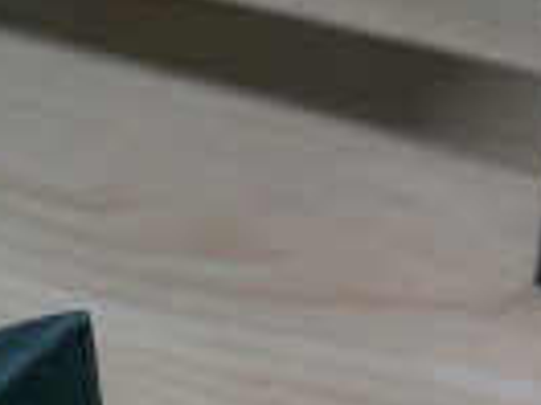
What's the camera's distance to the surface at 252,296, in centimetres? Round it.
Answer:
28 cm
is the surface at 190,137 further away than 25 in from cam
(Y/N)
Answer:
N
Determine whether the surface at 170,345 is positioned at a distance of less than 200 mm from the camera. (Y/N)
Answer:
N
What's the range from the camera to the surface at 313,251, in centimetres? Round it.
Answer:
30 cm
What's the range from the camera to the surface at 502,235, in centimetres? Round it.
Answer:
31 cm
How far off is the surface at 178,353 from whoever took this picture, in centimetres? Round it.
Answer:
26 cm
